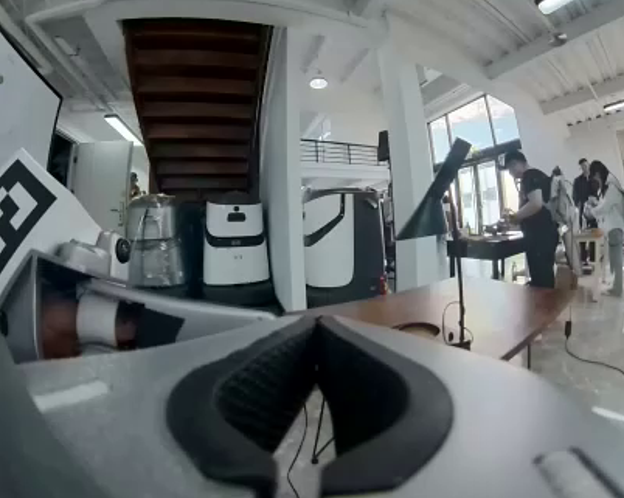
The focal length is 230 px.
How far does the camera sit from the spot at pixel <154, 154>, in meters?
2.30 metres
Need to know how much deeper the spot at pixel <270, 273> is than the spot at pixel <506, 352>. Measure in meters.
1.79 metres
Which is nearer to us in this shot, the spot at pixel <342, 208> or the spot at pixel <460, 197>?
The spot at pixel <342, 208>
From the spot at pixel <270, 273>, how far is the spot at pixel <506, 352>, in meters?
1.98 metres
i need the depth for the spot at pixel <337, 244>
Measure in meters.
1.91 metres
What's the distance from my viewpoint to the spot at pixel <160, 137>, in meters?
2.12 metres
